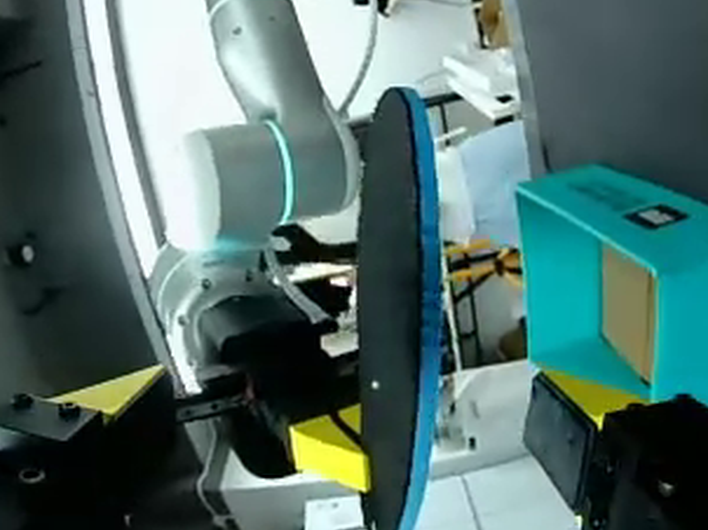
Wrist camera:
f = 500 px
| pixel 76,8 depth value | 2.37 m. |
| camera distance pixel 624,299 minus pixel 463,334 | -2.87 m. |
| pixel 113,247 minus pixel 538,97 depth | 2.14 m. |
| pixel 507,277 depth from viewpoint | 2.82 m. |
